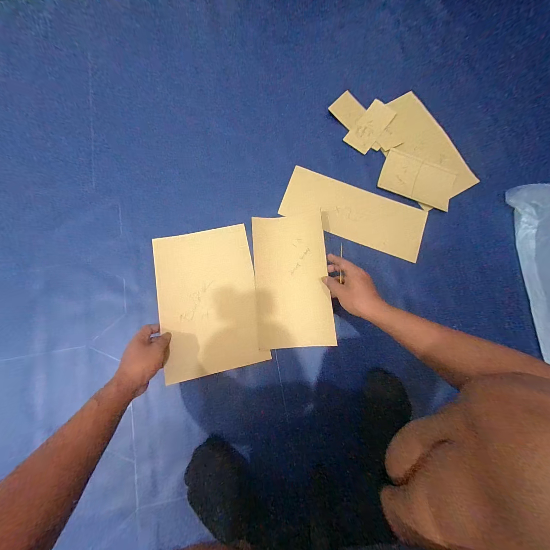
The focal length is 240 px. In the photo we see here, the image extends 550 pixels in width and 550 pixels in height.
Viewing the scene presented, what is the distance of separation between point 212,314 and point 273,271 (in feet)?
0.54

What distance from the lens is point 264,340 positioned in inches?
20.63

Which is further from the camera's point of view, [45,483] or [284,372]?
[284,372]

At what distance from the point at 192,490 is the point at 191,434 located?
89 mm

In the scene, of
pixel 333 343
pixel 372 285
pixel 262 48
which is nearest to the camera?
pixel 372 285

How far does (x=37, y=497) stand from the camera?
0.24 m

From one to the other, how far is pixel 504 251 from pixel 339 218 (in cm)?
41.8

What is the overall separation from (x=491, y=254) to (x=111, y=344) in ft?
3.00

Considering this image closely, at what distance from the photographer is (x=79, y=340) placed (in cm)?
49.9

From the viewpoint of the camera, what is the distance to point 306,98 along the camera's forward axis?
63.7 cm

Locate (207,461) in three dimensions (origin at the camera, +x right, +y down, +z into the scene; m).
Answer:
(-0.130, 0.358, 0.465)

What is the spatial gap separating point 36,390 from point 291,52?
998mm

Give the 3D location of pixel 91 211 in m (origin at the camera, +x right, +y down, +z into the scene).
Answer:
(-0.440, -0.153, 0.580)

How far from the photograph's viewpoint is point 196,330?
0.50m

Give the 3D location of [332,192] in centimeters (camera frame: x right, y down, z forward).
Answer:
(13.9, -19.8, 58.1)

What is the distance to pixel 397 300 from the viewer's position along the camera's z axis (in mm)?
552

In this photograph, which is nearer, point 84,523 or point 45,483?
point 45,483

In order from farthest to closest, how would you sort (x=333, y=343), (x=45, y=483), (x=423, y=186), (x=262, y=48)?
(x=262, y=48), (x=423, y=186), (x=333, y=343), (x=45, y=483)

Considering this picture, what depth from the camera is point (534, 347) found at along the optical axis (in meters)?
0.55

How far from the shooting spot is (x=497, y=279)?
58.9 centimetres

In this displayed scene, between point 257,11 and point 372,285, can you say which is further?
point 257,11

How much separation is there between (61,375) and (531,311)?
1036mm

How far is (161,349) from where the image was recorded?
1.434 ft
